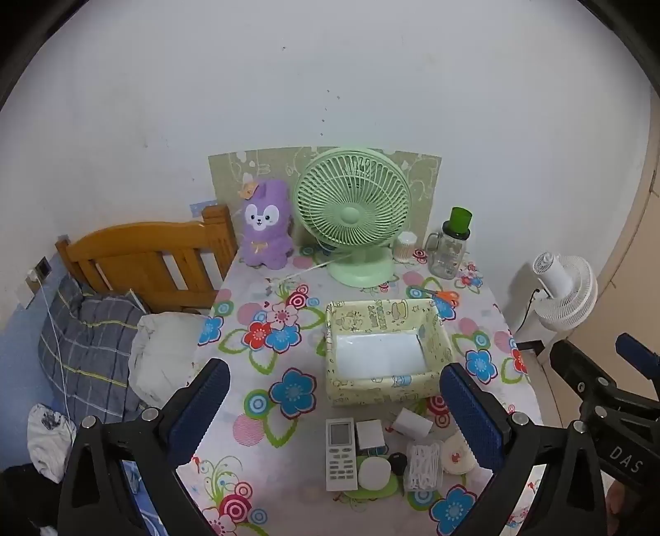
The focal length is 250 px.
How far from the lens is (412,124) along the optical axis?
0.490m

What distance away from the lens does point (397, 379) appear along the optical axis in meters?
0.331

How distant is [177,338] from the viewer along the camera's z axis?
54.3 cm

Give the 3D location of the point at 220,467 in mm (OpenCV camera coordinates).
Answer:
(-181, 289, 304)

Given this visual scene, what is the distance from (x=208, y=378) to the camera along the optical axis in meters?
0.090

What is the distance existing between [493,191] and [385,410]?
654mm

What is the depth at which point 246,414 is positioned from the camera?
380mm

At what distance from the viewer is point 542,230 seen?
0.662 metres

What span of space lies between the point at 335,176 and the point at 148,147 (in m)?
0.563

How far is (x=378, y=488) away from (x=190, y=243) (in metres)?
0.763

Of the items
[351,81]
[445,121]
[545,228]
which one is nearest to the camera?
[351,81]

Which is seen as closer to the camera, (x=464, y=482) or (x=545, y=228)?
(x=464, y=482)

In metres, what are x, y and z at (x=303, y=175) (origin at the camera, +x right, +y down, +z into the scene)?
(-0.052, -0.198, 0.413)

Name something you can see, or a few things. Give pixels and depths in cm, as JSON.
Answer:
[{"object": "round white case", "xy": [373, 473], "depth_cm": 29.2}, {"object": "pale yellow storage box", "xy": [441, 342], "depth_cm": 38.7}, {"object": "white remote", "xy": [340, 454], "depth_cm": 31.6}, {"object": "wooden bed", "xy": [144, 255], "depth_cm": 69.9}, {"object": "purple plush", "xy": [264, 224], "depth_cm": 58.4}, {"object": "black key fob", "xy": [398, 463], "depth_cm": 31.1}]

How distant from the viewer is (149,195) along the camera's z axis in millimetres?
586

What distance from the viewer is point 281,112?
47.3 cm

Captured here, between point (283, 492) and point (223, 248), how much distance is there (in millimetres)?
632

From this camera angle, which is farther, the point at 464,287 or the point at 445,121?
the point at 464,287
